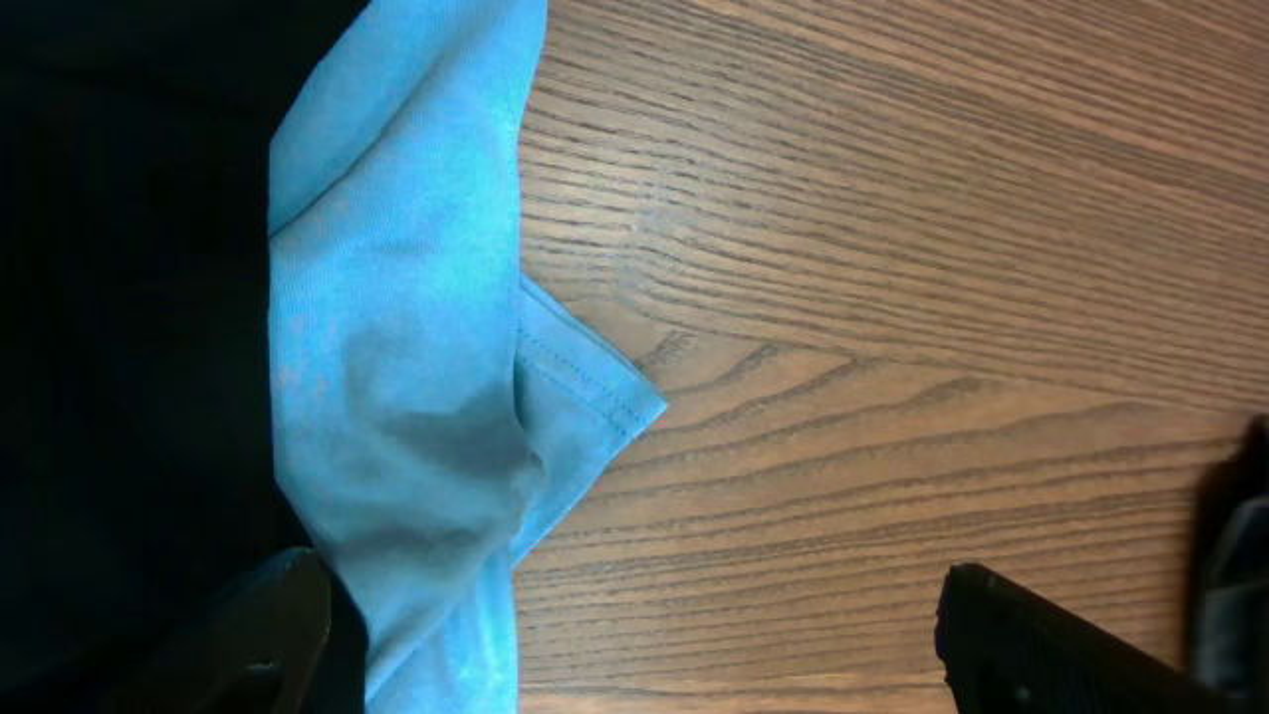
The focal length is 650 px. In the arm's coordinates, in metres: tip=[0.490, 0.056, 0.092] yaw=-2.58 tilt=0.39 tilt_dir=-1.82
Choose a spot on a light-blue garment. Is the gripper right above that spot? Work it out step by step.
Light-blue garment: pixel (461, 407)
Going straight down, the gripper lands at: (542, 419)
Error right in the picture ≈ -0.022 m
Error up in the picture ≈ 0.007 m
Picture right, in the arm's axes = (cos(yaw), sin(yaw)) = (cos(-2.58), sin(-2.58)) = (-0.846, -0.533)
Picture up, in the arm's axes = (-sin(yaw), cos(yaw)) = (0.533, -0.846)
Move = error right × picture right + error up × picture up = -0.022 × (-0.846, -0.533) + 0.007 × (0.533, -0.846) = (0.022, 0.006) m
Goal = tip + move = (0.490, 0.056) + (0.022, 0.006) = (0.512, 0.062) m
Length of the move = √(0.022² + 0.006²) = 0.023 m
Lined up (within 0.02 m)? 0.023 ≥ 0.02, so no
